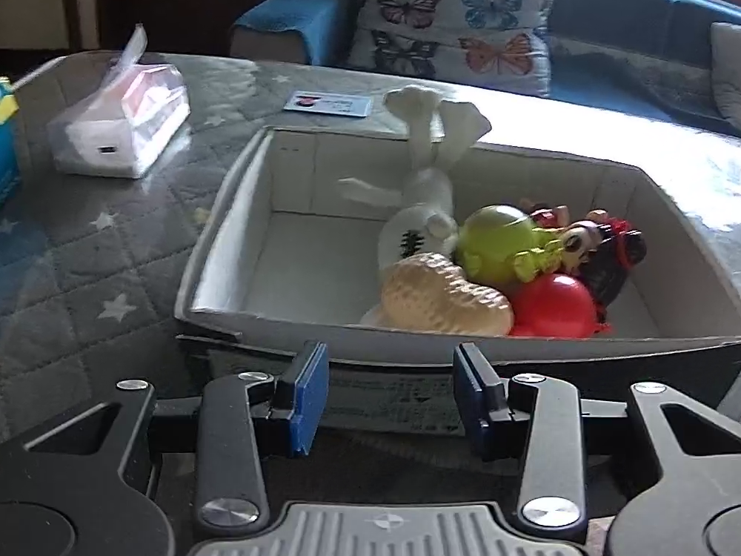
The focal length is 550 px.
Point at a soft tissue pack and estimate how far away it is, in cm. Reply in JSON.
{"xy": [120, 130], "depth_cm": 39.8}
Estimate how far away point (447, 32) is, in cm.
158.6
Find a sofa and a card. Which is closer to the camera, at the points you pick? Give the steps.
Sofa: pixel (647, 33), depth ≈ 175.9 cm
Card: pixel (327, 102), depth ≈ 57.5 cm
Comparison: 57.5 < 175.9
Closer to the camera: card
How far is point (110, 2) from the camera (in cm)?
209.4
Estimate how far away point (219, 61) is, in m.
0.663
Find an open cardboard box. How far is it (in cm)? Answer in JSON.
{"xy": [238, 213], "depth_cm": 30.0}
